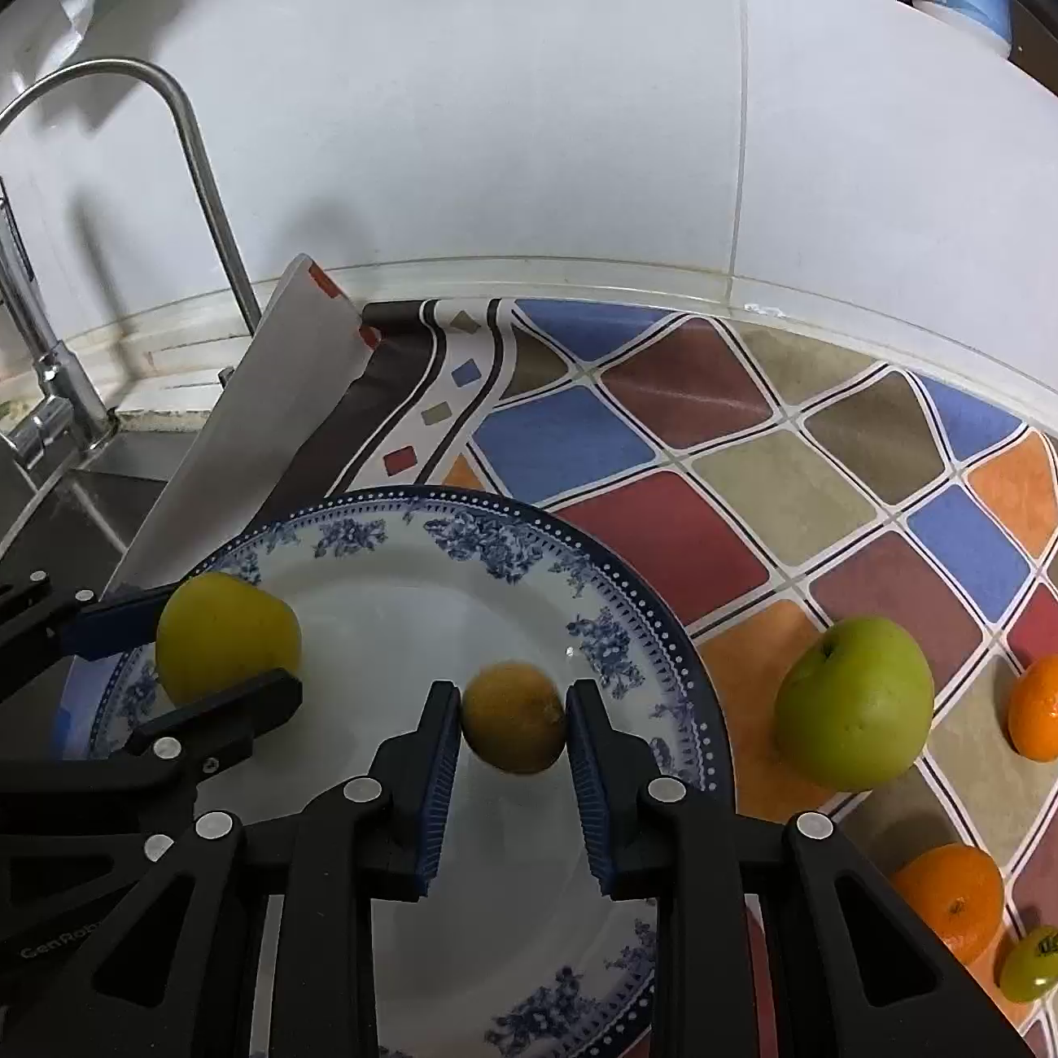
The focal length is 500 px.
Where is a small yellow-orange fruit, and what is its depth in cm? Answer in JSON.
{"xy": [516, 717], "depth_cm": 10.4}
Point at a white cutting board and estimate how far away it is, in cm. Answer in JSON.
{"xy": [262, 408], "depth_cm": 20.9}
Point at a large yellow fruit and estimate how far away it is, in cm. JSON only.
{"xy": [225, 636], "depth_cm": 12.5}
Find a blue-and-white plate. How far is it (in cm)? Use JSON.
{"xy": [636, 619], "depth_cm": 15.0}
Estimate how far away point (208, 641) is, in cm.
12.2
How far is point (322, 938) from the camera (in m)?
0.04
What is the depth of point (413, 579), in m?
0.18
